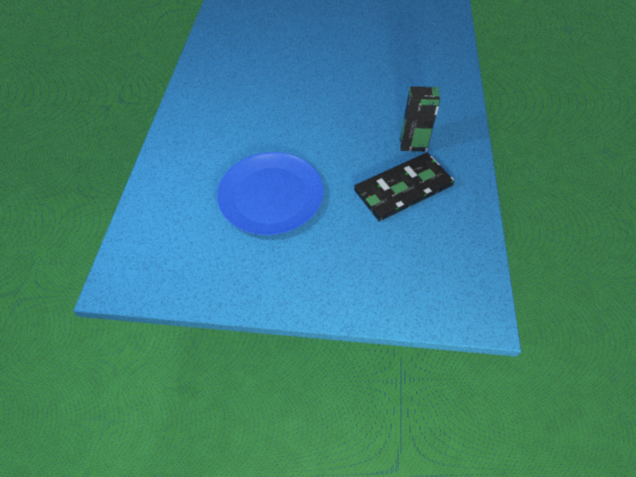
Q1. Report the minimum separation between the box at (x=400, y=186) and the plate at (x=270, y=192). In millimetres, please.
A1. Around 73 mm

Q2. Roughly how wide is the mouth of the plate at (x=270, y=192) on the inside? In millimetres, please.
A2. Around 242 mm

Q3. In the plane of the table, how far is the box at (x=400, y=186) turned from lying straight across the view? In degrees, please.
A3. Around 30°

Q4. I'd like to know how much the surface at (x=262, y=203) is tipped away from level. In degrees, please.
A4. Around 0°

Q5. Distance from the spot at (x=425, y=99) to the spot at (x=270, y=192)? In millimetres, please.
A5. Around 408 mm

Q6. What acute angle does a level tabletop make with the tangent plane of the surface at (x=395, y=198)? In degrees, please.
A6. Around 0°

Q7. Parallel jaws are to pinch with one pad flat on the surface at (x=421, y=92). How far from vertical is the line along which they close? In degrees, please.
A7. Around 0°

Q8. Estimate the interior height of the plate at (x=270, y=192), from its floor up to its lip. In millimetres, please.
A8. Around 14 mm

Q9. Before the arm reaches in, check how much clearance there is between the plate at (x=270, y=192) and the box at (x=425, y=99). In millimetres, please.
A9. Around 225 mm

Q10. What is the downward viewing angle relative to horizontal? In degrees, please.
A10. Around 56°

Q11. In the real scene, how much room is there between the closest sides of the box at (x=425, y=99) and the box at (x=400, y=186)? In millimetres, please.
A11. Around 19 mm

